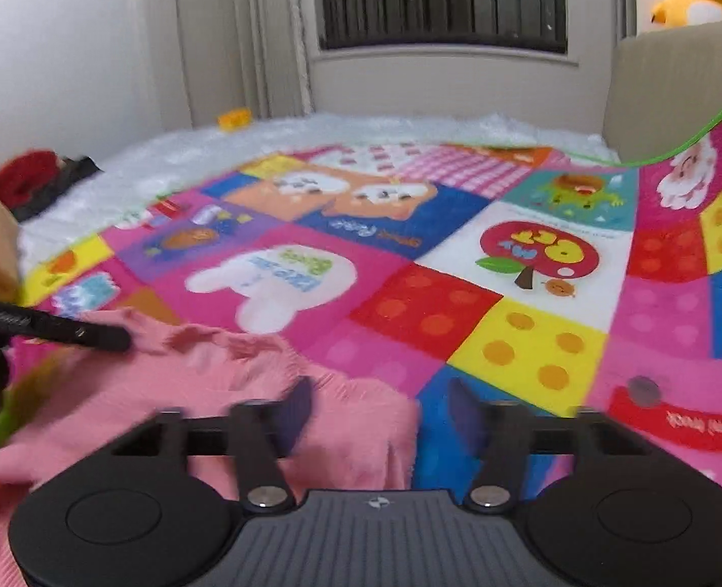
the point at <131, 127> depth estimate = 1.50 m
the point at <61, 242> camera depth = 0.57 m
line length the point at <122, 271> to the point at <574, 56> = 2.00 m
